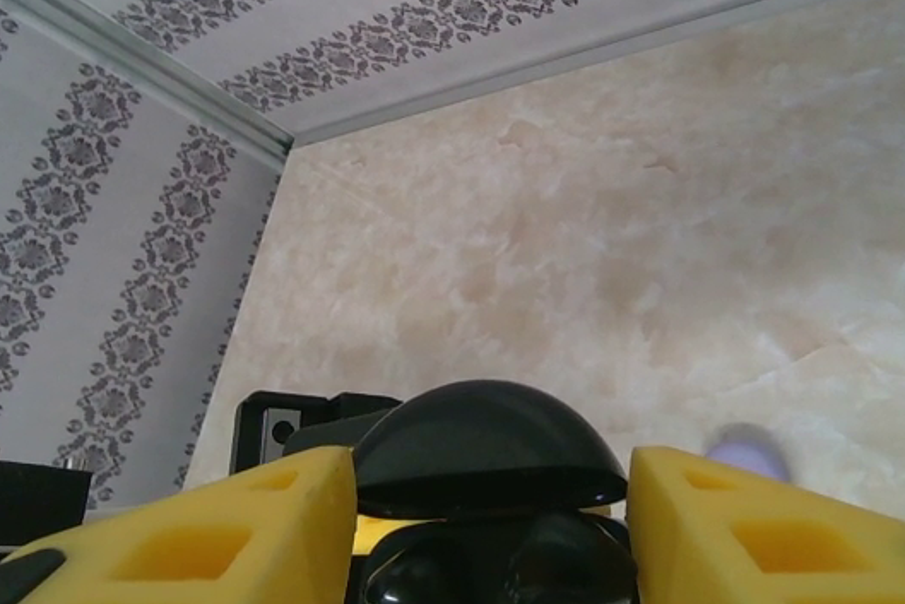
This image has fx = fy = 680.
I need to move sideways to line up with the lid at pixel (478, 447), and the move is 0.002 metres to the left.
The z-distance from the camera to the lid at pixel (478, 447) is 0.094 metres.
